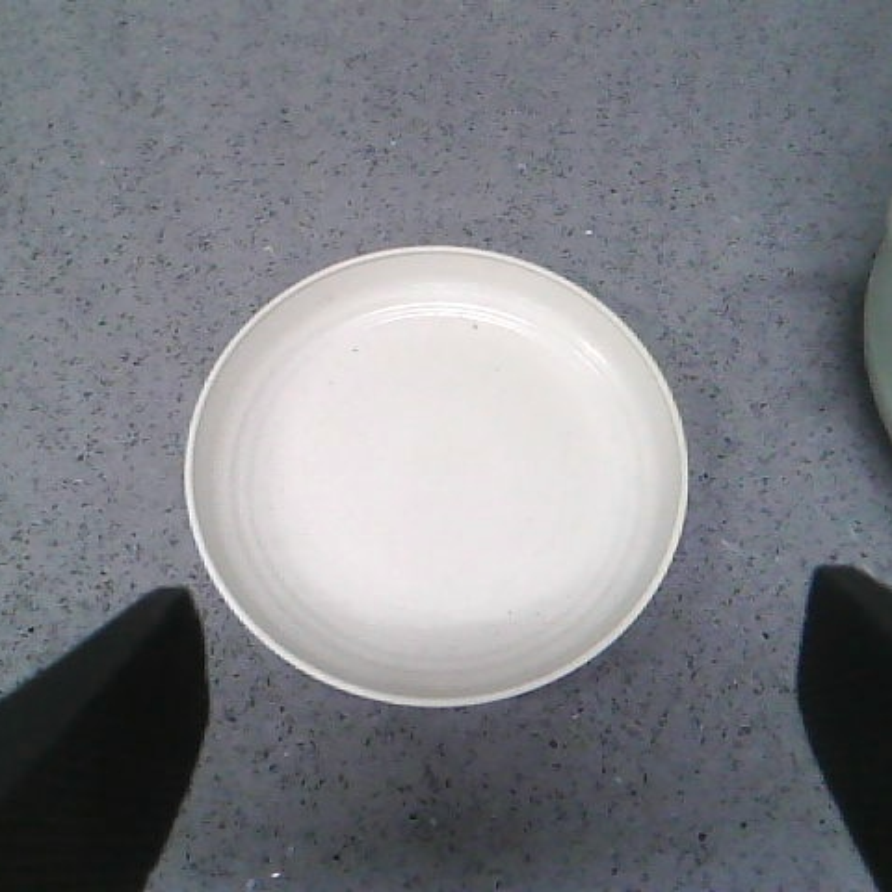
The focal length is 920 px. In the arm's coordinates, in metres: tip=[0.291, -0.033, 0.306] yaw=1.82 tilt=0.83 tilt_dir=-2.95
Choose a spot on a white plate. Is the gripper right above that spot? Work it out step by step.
White plate: at (437, 474)
Where the gripper would land: (442, 774)
Gap right in the picture ≈ -0.006 m
Gap up in the picture ≈ 0.111 m
Picture right, in the arm's axes = (cos(yaw), sin(yaw)) = (cos(1.82), sin(1.82)) = (-0.247, 0.969)
Picture up, in the arm's axes = (-sin(yaw), cos(yaw)) = (-0.969, -0.247)
Move = gap right × picture right + gap up × picture up = -0.006 × (-0.247, 0.969) + 0.111 × (-0.969, -0.247) = (-0.106, -0.033) m
New position = tip + move = (0.291, -0.033) + (-0.106, -0.033) = (0.185, -0.066) m
Distance to move = √((-0.106)² + (-0.033)²) = 0.111 m
Lined up (within 0.02 m)? 0.111 ≥ 0.02, so no
